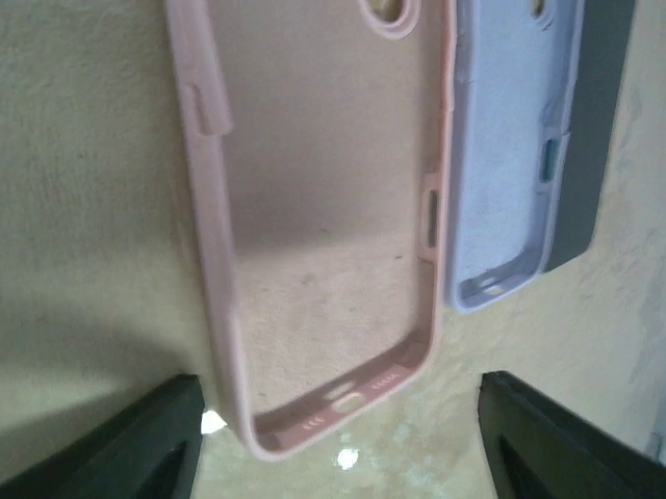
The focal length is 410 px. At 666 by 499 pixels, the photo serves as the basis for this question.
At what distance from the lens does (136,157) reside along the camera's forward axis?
0.080 m

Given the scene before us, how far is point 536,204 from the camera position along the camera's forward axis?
18.6 centimetres

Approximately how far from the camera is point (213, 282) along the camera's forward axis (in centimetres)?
9.5

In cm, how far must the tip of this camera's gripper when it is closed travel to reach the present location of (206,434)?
3.8

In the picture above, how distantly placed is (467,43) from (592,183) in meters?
0.136

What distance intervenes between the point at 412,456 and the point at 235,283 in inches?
4.84

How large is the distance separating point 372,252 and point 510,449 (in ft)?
0.219

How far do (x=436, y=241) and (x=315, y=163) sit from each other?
0.199ft

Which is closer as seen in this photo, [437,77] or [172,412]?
[172,412]

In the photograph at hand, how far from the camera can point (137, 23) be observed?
0.075 meters

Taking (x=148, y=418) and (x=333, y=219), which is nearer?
(x=148, y=418)

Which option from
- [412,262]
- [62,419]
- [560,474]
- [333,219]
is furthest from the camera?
[412,262]

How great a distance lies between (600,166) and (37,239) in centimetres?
25.7

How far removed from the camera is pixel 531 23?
157mm

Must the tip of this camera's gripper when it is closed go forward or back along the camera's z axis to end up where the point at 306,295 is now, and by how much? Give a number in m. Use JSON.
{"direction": "forward", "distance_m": 0.019}

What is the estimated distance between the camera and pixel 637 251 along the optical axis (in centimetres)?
34.4

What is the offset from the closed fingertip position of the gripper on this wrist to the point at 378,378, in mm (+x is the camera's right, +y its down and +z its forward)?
(14, 10, 44)

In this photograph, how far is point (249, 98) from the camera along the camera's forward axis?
0.092 metres

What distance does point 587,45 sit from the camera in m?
0.182

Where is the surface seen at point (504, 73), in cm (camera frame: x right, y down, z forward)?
(6.4, -6.7, 15.2)

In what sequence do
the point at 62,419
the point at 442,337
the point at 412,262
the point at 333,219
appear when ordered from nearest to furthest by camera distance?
the point at 62,419
the point at 333,219
the point at 412,262
the point at 442,337

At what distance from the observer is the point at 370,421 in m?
0.149

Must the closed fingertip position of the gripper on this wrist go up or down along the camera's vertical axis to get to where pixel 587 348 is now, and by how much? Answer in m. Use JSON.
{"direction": "down", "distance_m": 0.041}

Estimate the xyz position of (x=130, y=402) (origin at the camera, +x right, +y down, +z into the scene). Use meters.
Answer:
(-0.045, 0.034, 0.089)

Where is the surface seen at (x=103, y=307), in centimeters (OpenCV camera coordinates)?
(-4.7, 1.1, 8.2)

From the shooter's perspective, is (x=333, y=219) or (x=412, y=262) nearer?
(x=333, y=219)

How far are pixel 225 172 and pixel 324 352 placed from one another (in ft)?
0.204
